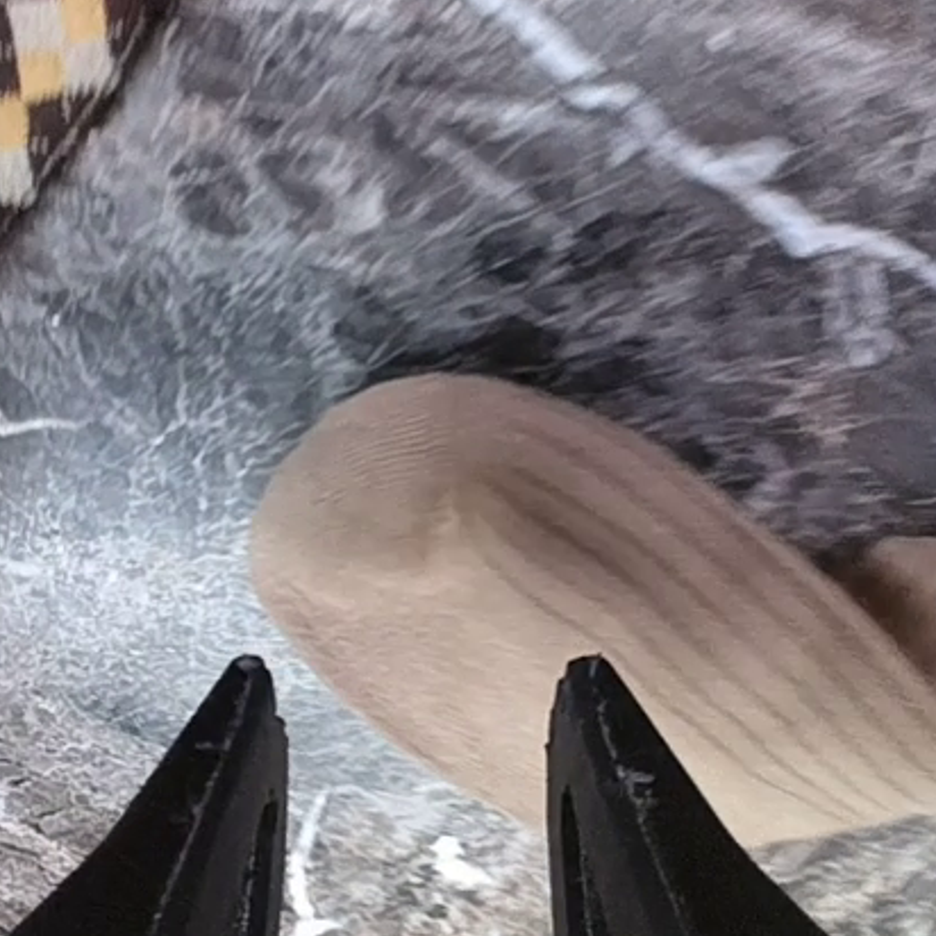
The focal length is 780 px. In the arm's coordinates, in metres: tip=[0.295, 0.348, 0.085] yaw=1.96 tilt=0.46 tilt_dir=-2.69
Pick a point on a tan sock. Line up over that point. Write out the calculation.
Tan sock: at (462, 537)
Where the gripper would land: (433, 554)
Error right in the image ≈ 0.005 m
Error up in the image ≈ 0.003 m
Image right, in the arm's axes = (cos(yaw), sin(yaw)) = (cos(1.96), sin(1.96)) = (-0.379, 0.925)
Image up, in the arm's axes = (-sin(yaw), cos(yaw)) = (-0.925, -0.379)
Move = error right * image right + error up * image up = 0.005 * (-0.379, 0.925) + 0.003 * (-0.925, -0.379) = (-0.005, 0.003) m
New position = tip + move = (0.295, 0.348) + (-0.005, 0.003) = (0.290, 0.351) m
Length of the move = sqrt((-0.005)^2 + 0.003^2) = 0.006 m
Lined up to begin with (within 0.02 m)? 0.006 < 0.02, so yes
